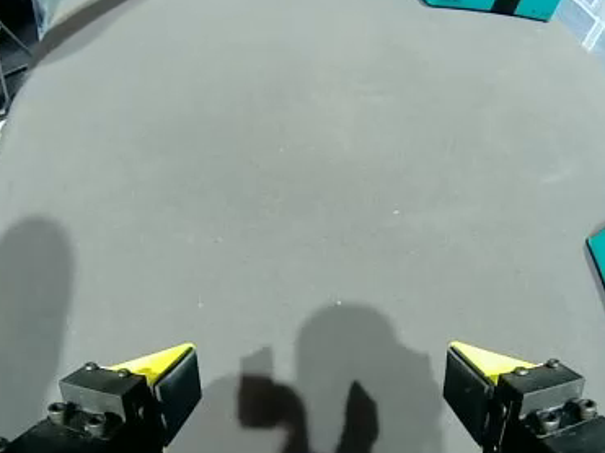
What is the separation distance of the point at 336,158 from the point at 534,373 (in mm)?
247

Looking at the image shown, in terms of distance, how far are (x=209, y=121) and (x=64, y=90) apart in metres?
0.224

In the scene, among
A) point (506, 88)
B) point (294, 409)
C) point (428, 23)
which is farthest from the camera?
point (428, 23)

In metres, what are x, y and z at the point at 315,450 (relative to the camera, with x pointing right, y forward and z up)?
(0.007, 0.195, -0.149)

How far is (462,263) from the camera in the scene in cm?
25.4

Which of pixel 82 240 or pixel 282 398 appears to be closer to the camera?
pixel 282 398

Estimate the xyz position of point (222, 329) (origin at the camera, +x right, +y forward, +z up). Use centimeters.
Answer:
(-5.6, 22.9, -7.2)

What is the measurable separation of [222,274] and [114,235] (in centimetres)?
10.1

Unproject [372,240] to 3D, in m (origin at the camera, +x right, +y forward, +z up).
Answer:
(0.054, 0.261, -0.011)

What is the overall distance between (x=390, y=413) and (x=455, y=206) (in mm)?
177

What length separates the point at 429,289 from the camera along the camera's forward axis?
245 mm

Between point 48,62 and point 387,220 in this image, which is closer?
point 387,220

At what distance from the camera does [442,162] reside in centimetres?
29.5

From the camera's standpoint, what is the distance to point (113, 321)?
22.7cm

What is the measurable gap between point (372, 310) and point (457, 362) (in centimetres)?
14.5

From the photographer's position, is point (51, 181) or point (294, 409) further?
point (51, 181)

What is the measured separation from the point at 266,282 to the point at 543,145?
1.088 ft

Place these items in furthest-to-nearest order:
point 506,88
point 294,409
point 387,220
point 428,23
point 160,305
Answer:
point 428,23
point 506,88
point 387,220
point 160,305
point 294,409

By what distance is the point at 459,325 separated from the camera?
23.3 centimetres

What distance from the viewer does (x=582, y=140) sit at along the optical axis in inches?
12.75

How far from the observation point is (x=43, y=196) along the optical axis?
0.270 m

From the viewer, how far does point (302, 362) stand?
22.2cm

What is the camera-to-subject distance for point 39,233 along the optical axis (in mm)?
254
